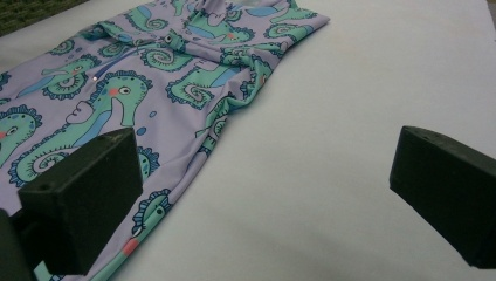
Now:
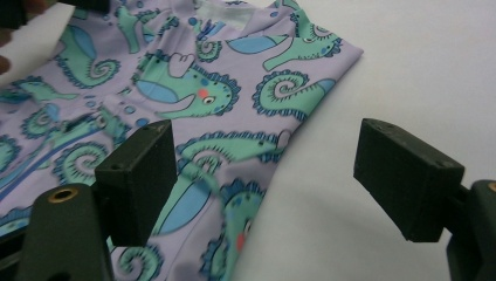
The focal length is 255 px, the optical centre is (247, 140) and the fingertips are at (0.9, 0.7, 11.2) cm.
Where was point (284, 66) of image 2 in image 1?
[283, 21]
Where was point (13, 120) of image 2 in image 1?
[92, 47]
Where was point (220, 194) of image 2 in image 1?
[250, 60]
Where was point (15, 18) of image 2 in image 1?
out of view
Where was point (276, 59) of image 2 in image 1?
[278, 18]
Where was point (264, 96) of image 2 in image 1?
[271, 33]
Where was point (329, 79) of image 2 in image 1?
[309, 25]
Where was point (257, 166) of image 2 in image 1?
[270, 54]
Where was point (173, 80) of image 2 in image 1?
[211, 27]
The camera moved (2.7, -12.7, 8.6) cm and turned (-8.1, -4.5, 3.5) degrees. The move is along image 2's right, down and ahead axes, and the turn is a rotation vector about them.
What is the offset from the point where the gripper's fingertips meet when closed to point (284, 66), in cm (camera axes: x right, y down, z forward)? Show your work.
Match in image 1: (283, 21)
Lens distortion: small
With the camera's turn undone = (283, 21) rotated by (8.1, 4.5, -3.5) degrees = (298, -31)
Disparity in y = -31 - 66 = -97 px
Pixels from centre = -31 - 140 = -171 px
Depth = (focal length * move down - pixels from centre * move ahead) / disparity = (255 * (-12.7) - (-171) * 8.6) / (-97) = (-3238.5 - (-1470.6)) / (-97) = -1767.9 / (-97) = 18.2 cm
Right of the camera = (x - centre x) * depth / focal length = (284 - 247) * 18.2 / 255 = 2.6 cm
Down from the camera = (y - centre y) * depth / focal length = (66 - 140) * 18.2 / 255 = -5.3 cm
Offset = (right, down, depth) - fingertips = (2.6, -5.3, 18.2) - (0.9, 0.7, 11.2) = (1.7, -6.0, 7.0) cm
Would the fingertips close on that exact spot? no
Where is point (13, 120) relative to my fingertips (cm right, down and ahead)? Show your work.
Match in image 1: (92, 47)
Lens distortion: small
With the camera's turn undone = (92, 47) rotated by (8.1, 4.5, -3.5) degrees = (104, 19)
Disparity in y = 19 - 120 = -101 px
Pixels from centre = 19 - 140 = -121 px
Depth = (focal length * move down - pixels from centre * move ahead) / disparity = (255 * (-12.7) - (-121) * 8.6) / (-101) = (-3238.5 - (-1040.6)) / (-101) = -2197.9 / (-101) = 21.8 cm
Right of the camera ~ -20.2 cm
Down from the camera ~ -1.8 cm
Offset = (right, down, depth) - fingertips = (-20.2, -1.8, 21.8) - (0.9, 0.7, 11.2) = (-21.1, -2.5, 10.6) cm
Would the fingertips close on that exact spot? no
